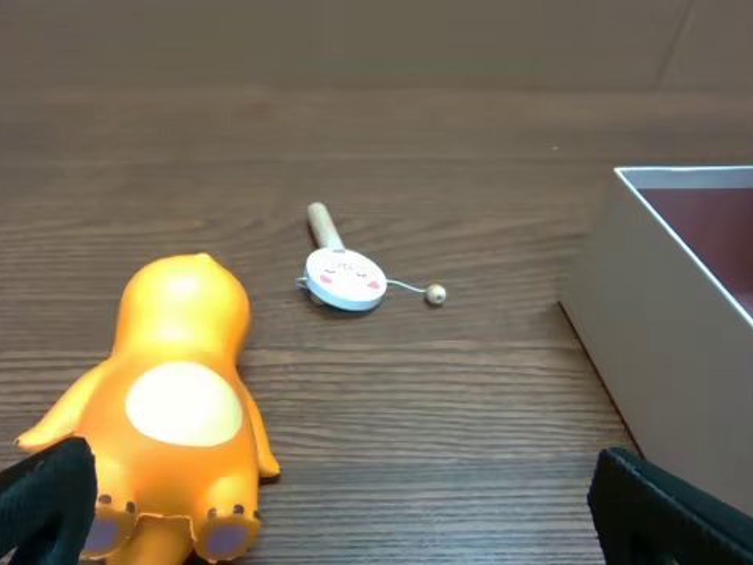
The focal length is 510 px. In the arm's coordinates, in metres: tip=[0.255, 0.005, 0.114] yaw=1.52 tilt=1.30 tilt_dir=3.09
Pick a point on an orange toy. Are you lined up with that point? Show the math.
Orange toy: pixel (181, 399)
Where the gripper would land if it went straight down: below the picture
Gap right in the picture: about -0.055 m
Gap up in the picture: about 0.052 m
Picture right, in the arm's axes = (cos(yaw), sin(yaw)) = (cos(1.52), sin(1.52)) = (0.051, 0.999)
Picture up, in the arm's axes = (-sin(yaw), cos(yaw)) = (-0.999, 0.051)
Move = gap right * picture right + gap up * picture up = -0.055 * (0.051, 0.999) + 0.052 * (-0.999, 0.051) = (-0.055, -0.052) m
New position = tip + move = (0.255, 0.005) + (-0.055, -0.052) = (0.200, -0.047) m
Length of the move = sqrt((-0.055)^2 + (-0.052)^2) = 0.076 m
Lined up (within 0.02 m)? 0.076 >= 0.02, so no
